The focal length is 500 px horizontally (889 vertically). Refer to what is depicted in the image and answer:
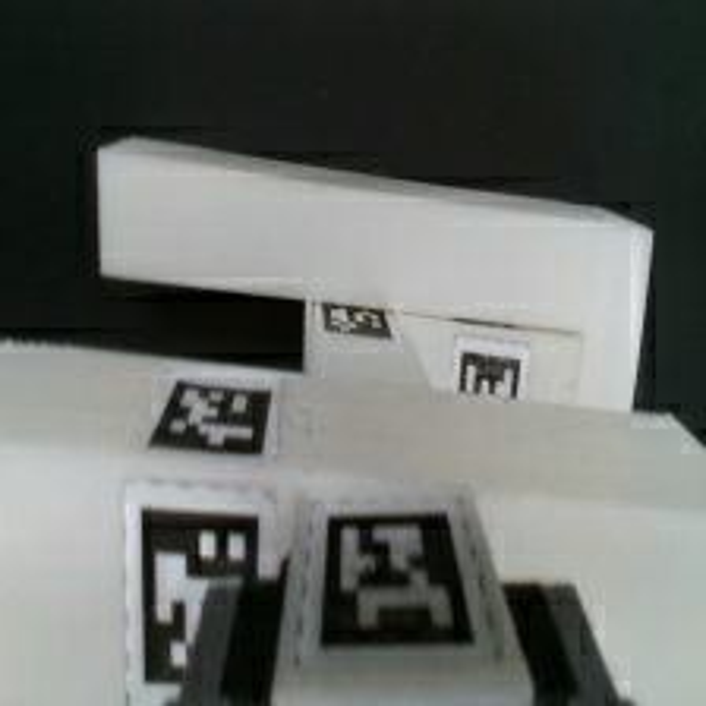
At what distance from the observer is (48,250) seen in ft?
0.561

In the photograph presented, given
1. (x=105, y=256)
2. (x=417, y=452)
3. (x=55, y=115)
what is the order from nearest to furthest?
(x=417, y=452)
(x=105, y=256)
(x=55, y=115)

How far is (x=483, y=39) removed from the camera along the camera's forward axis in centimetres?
17.3

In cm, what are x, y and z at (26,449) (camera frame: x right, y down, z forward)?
(-5.4, 0.9, 8.2)

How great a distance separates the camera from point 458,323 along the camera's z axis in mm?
161

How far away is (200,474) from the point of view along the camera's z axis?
0.279 feet

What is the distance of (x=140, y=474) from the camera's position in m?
0.084

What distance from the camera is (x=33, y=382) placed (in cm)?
9.6

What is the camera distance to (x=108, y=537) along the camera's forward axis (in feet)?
0.280

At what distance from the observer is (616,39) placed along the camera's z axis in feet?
0.581

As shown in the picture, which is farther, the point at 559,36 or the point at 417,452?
the point at 559,36

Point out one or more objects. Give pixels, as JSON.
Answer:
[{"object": "small tagged peg", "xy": [386, 594]}]

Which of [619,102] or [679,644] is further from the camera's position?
[619,102]

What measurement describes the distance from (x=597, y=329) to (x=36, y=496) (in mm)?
157

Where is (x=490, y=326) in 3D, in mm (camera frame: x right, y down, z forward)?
(43, -4, 162)

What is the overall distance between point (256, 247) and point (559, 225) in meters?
0.096

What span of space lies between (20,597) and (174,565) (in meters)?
0.026

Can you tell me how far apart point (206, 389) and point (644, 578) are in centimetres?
8.9
